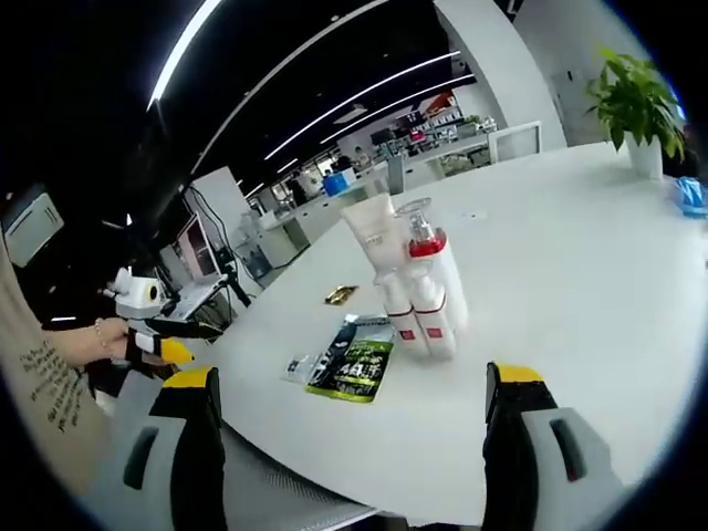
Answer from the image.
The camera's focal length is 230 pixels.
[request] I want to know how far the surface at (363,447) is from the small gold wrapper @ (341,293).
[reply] 35.0 centimetres
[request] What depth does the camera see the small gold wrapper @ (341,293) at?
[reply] 50.8 centimetres
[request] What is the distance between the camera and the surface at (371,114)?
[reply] 471.6 centimetres
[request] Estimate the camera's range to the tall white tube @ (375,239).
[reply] 25.4 centimetres
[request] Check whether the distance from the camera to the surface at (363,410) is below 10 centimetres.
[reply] Nope
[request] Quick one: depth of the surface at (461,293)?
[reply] 25.1 centimetres
